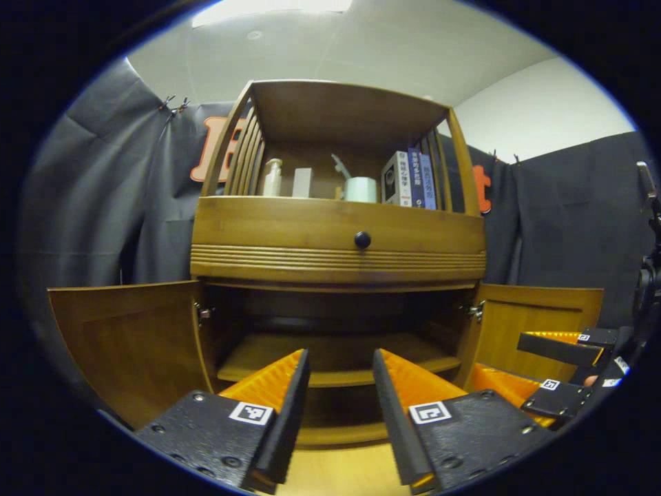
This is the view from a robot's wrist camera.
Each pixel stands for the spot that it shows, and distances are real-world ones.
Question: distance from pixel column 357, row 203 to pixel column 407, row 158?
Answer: 0.346 meters

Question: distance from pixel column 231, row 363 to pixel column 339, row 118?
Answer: 0.773 meters

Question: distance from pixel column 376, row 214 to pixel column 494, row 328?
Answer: 0.304 meters

